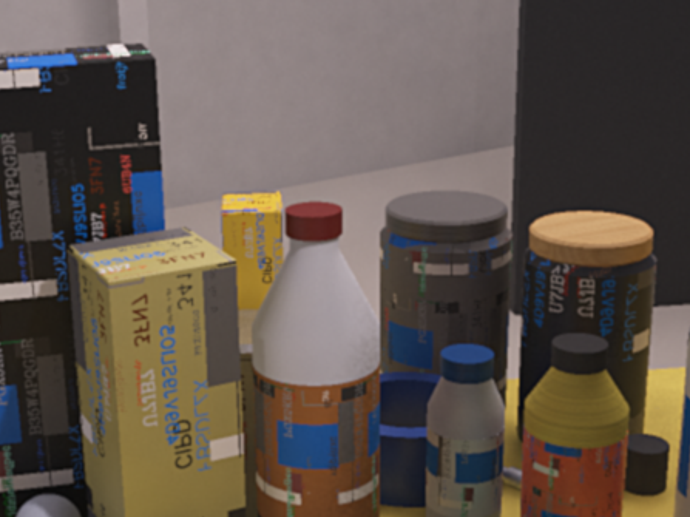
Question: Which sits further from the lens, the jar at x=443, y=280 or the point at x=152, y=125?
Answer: jar at x=443, y=280

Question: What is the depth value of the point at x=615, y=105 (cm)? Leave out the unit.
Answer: 290.2

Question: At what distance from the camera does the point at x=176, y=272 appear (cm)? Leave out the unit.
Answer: 66.6

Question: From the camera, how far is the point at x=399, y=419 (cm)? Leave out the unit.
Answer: 89.9

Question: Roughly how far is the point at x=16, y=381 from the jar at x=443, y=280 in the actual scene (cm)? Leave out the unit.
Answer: 29.2

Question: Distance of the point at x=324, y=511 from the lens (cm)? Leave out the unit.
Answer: 70.8

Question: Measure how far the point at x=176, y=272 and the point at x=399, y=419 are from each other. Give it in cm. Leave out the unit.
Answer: 28.2

